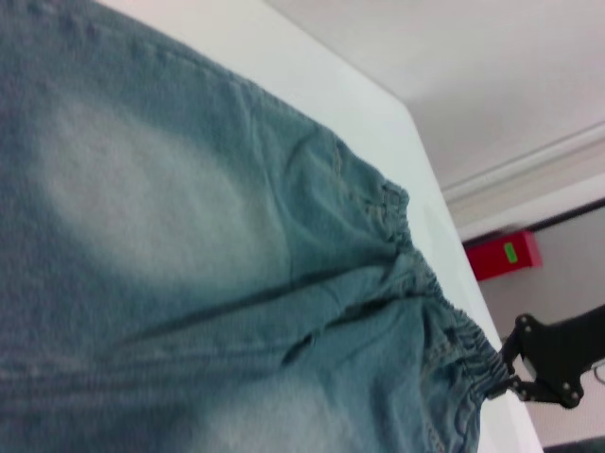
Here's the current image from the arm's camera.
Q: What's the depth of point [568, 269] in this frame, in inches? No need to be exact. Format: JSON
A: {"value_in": 89}
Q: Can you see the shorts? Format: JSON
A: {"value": true}
